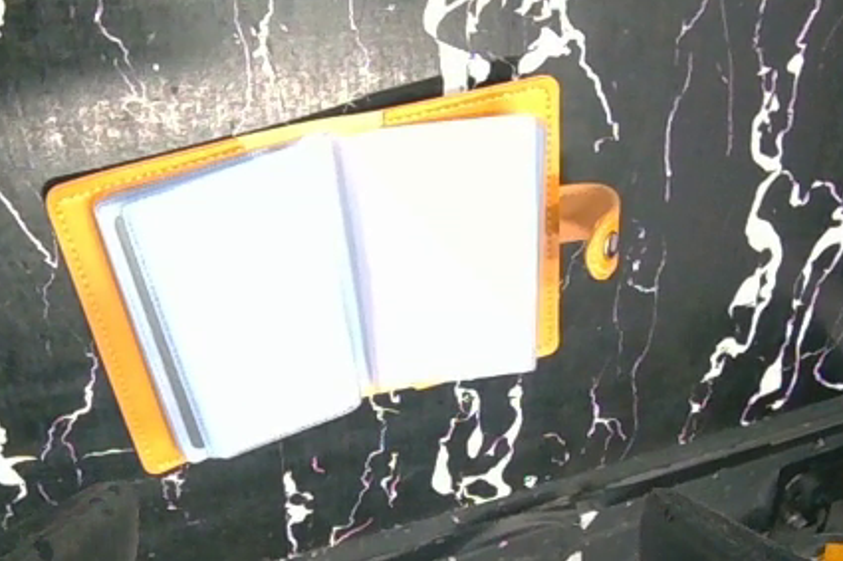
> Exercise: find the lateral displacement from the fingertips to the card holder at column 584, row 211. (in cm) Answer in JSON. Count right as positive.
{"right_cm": 6.8}
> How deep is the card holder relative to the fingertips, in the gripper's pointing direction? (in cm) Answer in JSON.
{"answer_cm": 16.4}
